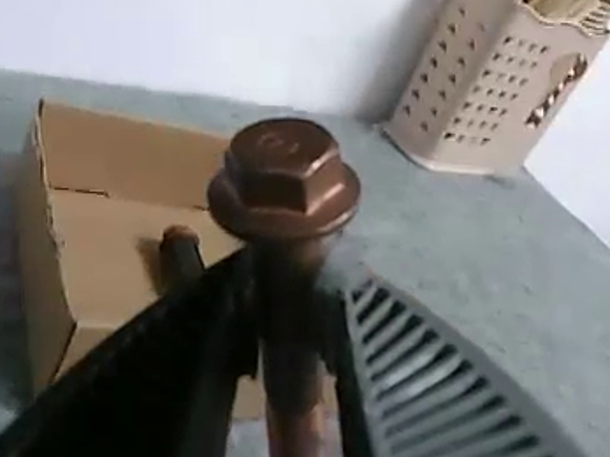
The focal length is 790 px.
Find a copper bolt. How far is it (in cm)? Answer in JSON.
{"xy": [273, 208], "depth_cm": 11.4}
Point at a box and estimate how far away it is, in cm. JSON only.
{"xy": [106, 181], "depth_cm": 42.1}
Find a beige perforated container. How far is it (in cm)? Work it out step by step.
Position in the image: (496, 72)
Edges: (452, 171), (532, 9)
Size in pixels = √((532 - 452)² + (171 - 9)²) = 181 px
True size ≈ 15.8 cm
Depth = focal length · true size / size in pixels = 790 · 15.8 / 181 = 69.0 cm
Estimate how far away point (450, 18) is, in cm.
67.9
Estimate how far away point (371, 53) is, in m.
0.676
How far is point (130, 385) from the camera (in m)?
0.099
